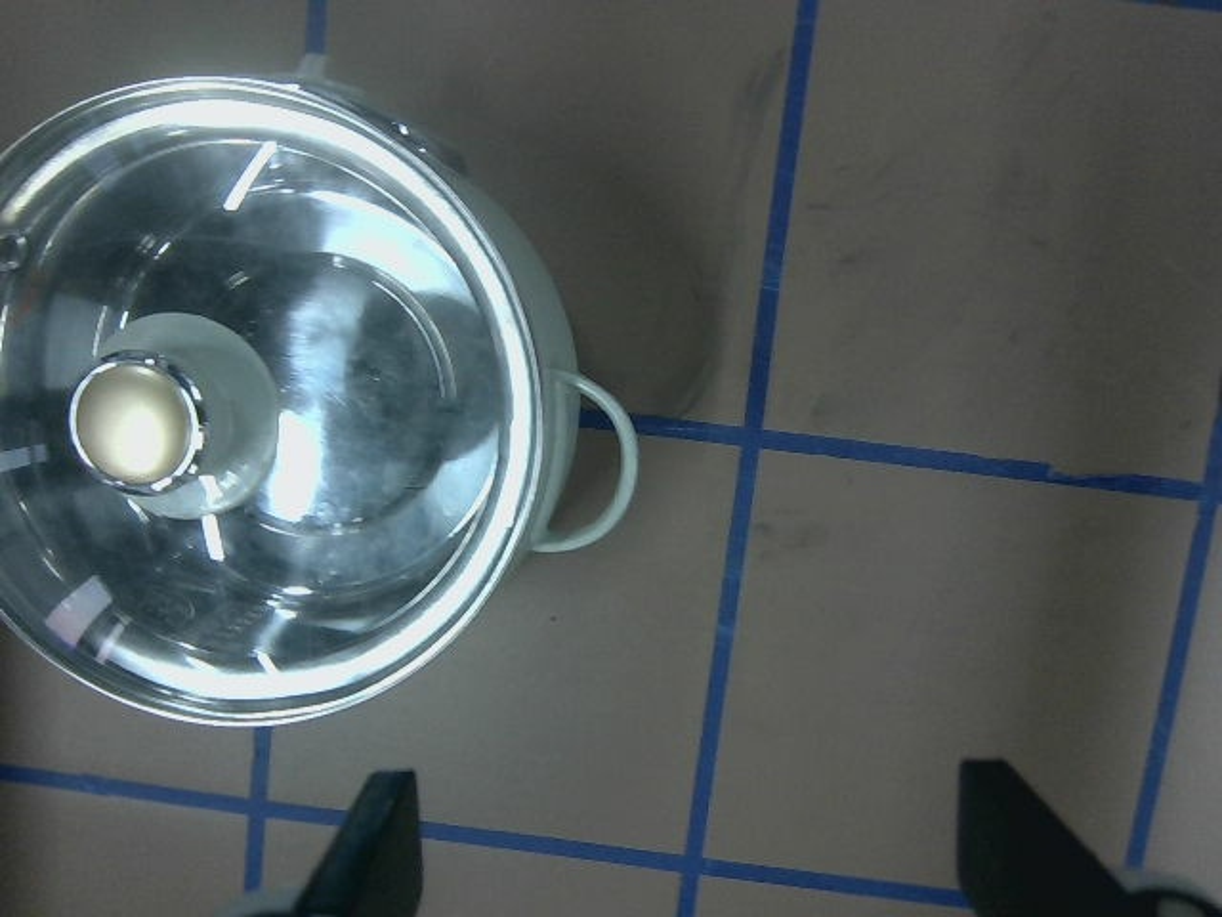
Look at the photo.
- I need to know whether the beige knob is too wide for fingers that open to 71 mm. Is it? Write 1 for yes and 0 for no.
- 0
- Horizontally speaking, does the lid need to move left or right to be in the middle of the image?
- Right
